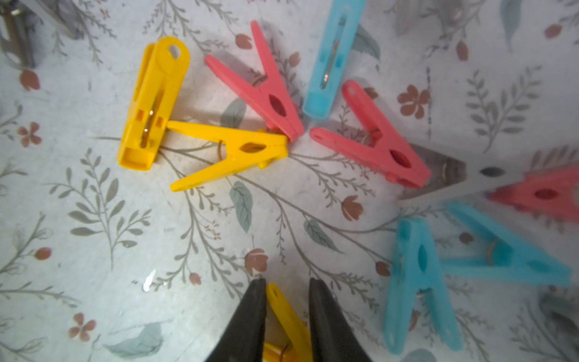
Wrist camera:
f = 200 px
Quick check: how far is pixel <204, 289> from pixel <326, 55>, in centimeters? Number only.

11.6

How far is pixel <219, 246> from me, looking through this camera, in centimeters? Number only.

10.0

If I'm looking through this camera, how far away is pixel <172, 200>, in centimeters? Number only.

10.1

Report the depth value at pixel <326, 55>. Report lengths in centimeters. Number only.

8.8

Please report the distance between the lens and pixel <204, 289>. Report lengths in centimeters. Number only.

9.9

depth of pixel <327, 128>
Report lengths in centimeters. Number only.

10.4

Is pixel <146, 226> nearer than 13 centimetres to the camera or not? Write 1 for yes and 0 for no.

1

